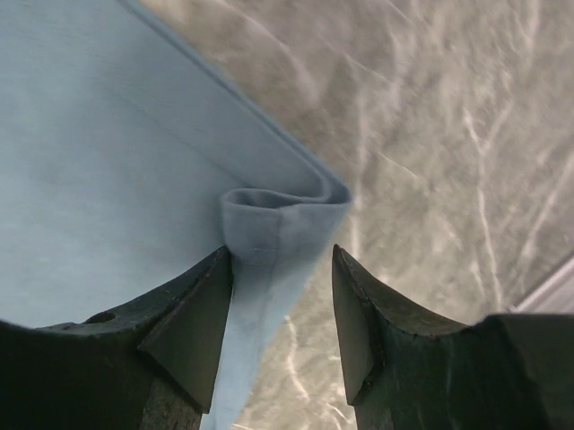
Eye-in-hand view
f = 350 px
Prompt: Using depth, how far is the spot at (132, 288) from the spot at (254, 279), in cm? Roughly is fine.
Response: 5 centimeters

Prompt: Using depth, how far is the spot at (40, 70) from the spot at (69, 166), in cm? Roughly is fine.
Response: 3 centimeters

Prompt: Using depth, how far is the spot at (83, 54) from the spot at (228, 141), in cm? Roughly is fine.
Response: 5 centimeters

Prompt: Check the photo: how much farther is the spot at (132, 288) than the spot at (83, 54), in cm? Roughly is fine.
Response: 4 centimeters

Prompt: Report the depth value at the spot at (228, 141). (in cm) Roughly is fine.
Response: 13 centimeters

Prompt: depth of the spot at (40, 70)
(in cm) Roughly is fine.
Response: 11 centimeters

Prompt: The spot at (254, 279) closer than 9.8 centimeters to the lens? Write 1 for yes and 0 for no.
Response: 0

Prompt: What distance is the spot at (224, 381) from the camera at, in cm? Roughly is fine.
Response: 18 centimeters

